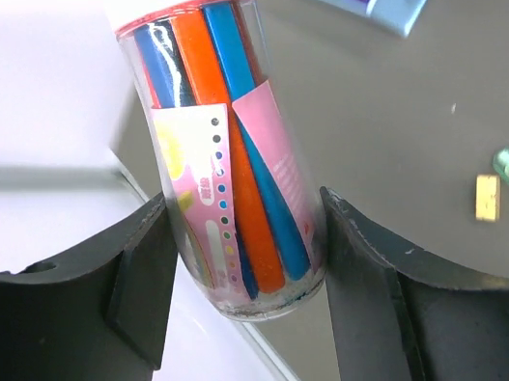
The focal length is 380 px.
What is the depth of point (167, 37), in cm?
9.7
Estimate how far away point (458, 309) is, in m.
0.047
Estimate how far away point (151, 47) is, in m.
0.099
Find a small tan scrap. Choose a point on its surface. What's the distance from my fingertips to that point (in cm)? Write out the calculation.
Where the fingertips would meet: at (249, 198), depth ≈ 14.9 cm
Small tan scrap: at (488, 183), depth ≈ 27.8 cm
Forward = object depth - fingertip depth = 27.8 - 14.9 = 12.9 cm
Right of the fingertips ≈ 17.8 cm
Down from the fingertips ≈ 0.6 cm
Distance = √(forward² + right² + down²) = √(12.9² + 17.8² + 0.6²) = 22.0 cm
